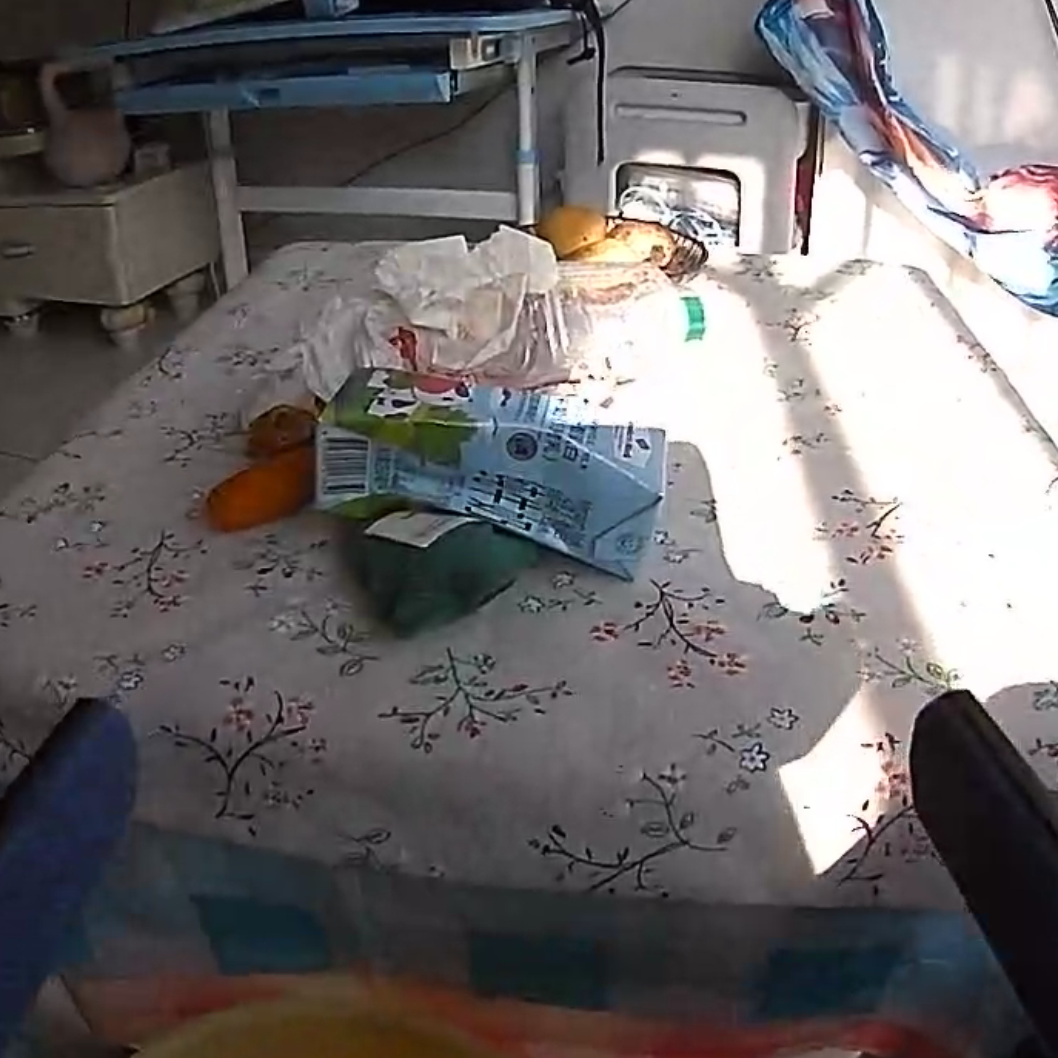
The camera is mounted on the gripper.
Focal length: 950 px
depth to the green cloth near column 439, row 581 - 11.8 inches
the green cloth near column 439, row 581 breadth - 1.4 inches
